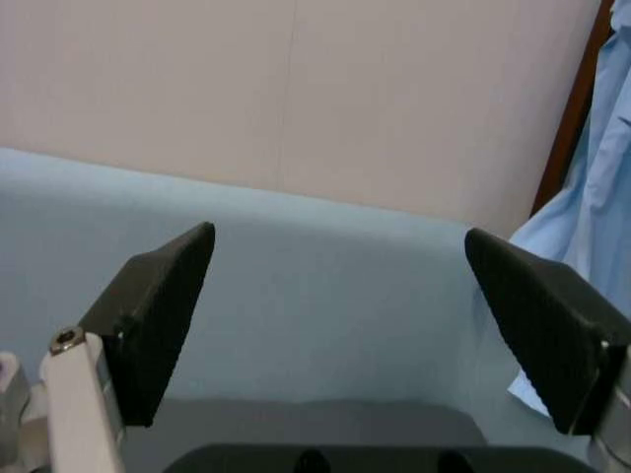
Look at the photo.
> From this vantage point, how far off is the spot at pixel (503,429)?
It's roughly 31.3 inches from the lens.
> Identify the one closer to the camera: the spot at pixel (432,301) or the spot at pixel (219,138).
The spot at pixel (219,138) is nearer.
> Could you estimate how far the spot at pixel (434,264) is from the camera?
Depth: 32.6 inches.
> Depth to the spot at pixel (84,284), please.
Roughly 27.1 inches from the viewpoint.
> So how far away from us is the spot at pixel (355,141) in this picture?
That's 29.7 inches.
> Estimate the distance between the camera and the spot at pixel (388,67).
29.0 inches from the camera.
